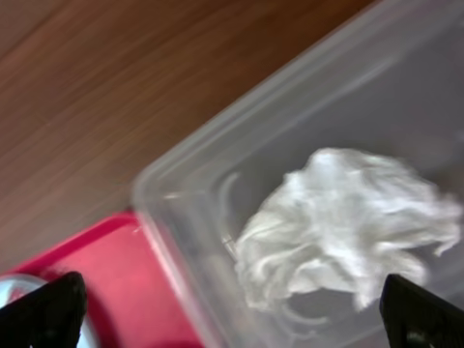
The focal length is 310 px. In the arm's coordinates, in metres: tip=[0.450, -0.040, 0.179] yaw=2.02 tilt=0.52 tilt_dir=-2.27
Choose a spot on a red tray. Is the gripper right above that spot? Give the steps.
Red tray: pixel (137, 318)
Where the gripper would land: (278, 226)
Error right in the image ~ -0.138 m
Error up in the image ~ -0.098 m
Image right, in the arm's axes = (cos(yaw), sin(yaw)) = (cos(2.02), sin(2.02)) = (-0.434, 0.901)
Image up, in the arm's axes = (-sin(yaw), cos(yaw)) = (-0.901, -0.434)
Move = error right * image right + error up * image up = -0.138 * (-0.434, 0.901) + (-0.098) * (-0.901, -0.434) = (0.148, -0.082) m
New position = tip + move = (0.450, -0.040) + (0.148, -0.082) = (0.598, -0.122) m
Distance to move = sqrt(0.148**2 + (-0.082)**2) = 0.169 m
Lined up (within 0.02 m)? 0.169 >= 0.02, so no
